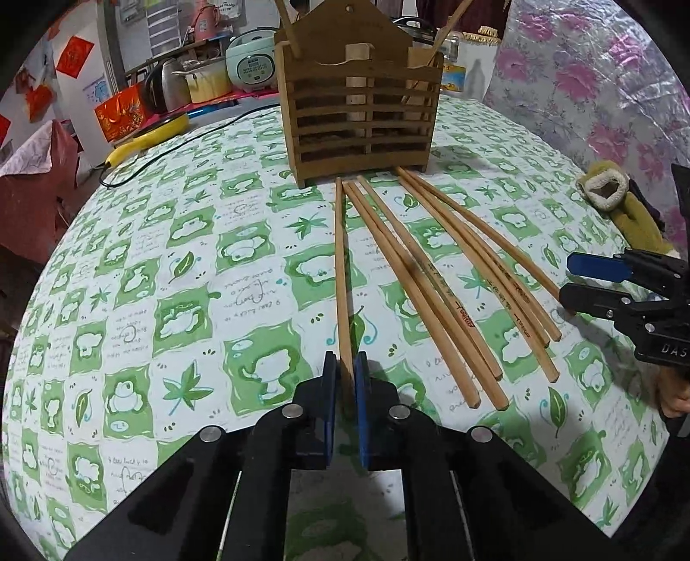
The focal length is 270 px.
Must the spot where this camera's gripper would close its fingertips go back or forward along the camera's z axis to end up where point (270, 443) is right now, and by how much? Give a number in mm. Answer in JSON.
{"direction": "back", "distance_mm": 70}

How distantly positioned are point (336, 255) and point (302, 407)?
0.112m

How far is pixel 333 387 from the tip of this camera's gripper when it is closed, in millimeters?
39

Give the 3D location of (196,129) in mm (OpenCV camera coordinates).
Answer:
(-333, -367, 435)

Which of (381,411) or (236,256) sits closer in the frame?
(381,411)

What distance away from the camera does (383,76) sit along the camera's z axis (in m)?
0.166

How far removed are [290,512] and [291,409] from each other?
0.186 ft

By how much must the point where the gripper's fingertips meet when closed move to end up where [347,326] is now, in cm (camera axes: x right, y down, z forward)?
(0.1, -1.8, 0.9)

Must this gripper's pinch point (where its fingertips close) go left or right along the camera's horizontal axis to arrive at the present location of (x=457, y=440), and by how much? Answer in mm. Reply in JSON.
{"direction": "right", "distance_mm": 34}

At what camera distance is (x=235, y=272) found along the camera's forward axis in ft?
0.534

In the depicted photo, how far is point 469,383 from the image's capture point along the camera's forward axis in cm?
11.8

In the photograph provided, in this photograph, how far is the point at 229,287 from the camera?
155mm

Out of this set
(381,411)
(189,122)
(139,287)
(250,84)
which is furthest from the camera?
(250,84)

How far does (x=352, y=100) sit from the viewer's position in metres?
0.181

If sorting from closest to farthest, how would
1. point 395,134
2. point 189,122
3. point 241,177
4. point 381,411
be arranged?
point 381,411 < point 395,134 < point 241,177 < point 189,122

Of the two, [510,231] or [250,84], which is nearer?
[510,231]

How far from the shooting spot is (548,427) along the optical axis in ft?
0.328

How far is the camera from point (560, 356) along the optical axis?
126 mm

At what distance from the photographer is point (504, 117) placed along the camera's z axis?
493mm

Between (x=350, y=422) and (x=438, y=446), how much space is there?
0.058 m

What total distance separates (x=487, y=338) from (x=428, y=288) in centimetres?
4.7

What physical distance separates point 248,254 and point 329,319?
78 mm

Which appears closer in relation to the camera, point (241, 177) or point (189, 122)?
point (241, 177)

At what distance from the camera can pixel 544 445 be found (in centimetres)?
9.4

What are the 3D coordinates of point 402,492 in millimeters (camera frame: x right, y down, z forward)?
(24, 85, 89)

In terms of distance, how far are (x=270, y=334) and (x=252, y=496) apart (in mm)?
99

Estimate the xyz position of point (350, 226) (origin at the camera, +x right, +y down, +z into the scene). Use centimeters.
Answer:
(0.3, -5.0, 19.2)
